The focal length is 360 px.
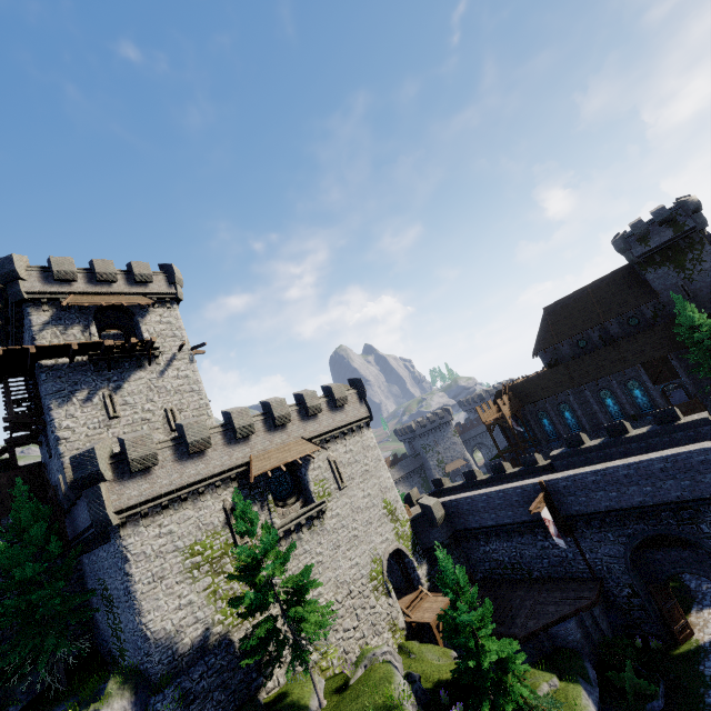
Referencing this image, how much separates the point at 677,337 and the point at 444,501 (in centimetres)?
3190

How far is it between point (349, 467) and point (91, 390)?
62.6 feet

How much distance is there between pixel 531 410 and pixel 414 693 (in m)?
39.6

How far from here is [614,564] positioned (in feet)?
77.3

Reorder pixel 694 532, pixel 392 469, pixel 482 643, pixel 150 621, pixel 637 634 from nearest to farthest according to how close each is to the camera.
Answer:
pixel 150 621 → pixel 482 643 → pixel 694 532 → pixel 637 634 → pixel 392 469

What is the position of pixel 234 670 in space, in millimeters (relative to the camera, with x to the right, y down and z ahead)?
(-5992, 15656, 17672)

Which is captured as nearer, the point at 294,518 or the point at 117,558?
the point at 117,558

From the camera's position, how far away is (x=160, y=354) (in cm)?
2814

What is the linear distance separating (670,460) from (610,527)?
6142mm

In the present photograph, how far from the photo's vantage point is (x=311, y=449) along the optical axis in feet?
83.9

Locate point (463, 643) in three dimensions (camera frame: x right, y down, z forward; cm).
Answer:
(555, 1476, 1820)

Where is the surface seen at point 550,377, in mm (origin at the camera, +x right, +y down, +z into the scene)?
(26514, 2946, 48344)

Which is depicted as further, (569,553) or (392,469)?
(392,469)

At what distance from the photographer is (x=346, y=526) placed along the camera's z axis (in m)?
25.9

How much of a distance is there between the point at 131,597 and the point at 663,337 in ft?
172

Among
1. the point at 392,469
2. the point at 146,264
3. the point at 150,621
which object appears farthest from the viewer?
the point at 392,469

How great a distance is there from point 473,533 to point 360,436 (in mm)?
12517

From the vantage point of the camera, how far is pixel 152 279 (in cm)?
2959

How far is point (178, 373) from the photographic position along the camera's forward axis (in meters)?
28.4

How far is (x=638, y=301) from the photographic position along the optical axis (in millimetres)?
42594

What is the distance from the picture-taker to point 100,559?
66.5ft

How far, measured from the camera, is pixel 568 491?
24.5 meters

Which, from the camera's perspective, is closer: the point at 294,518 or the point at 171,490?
the point at 171,490
